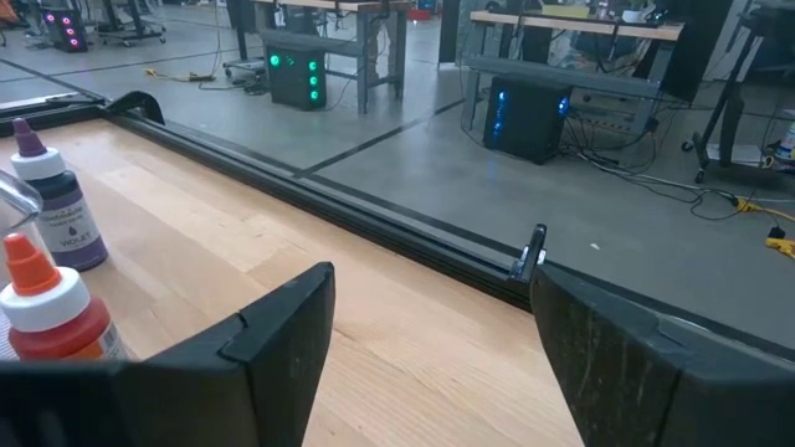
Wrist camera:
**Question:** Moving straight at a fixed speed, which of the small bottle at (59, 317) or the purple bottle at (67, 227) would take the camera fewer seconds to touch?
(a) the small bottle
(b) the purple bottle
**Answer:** (a)

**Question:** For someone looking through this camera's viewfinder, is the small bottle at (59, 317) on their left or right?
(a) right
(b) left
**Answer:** (b)

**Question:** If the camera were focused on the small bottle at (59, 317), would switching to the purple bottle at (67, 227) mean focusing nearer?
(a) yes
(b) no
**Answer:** (b)

